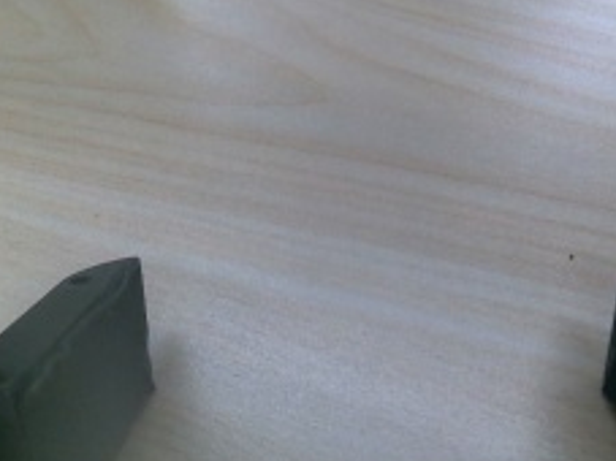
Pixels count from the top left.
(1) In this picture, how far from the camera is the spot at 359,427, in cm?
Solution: Approximately 12.4 centimetres.
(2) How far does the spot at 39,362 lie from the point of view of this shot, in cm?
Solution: Its depth is about 7.1 centimetres.
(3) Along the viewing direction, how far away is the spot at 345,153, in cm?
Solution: I'd estimate 16.5 centimetres.
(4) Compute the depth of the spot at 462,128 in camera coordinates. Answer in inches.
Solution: Around 6.6 inches.
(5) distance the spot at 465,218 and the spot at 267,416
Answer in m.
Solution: Looks like 0.071 metres.
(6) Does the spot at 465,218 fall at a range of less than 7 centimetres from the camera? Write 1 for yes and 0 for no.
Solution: 0
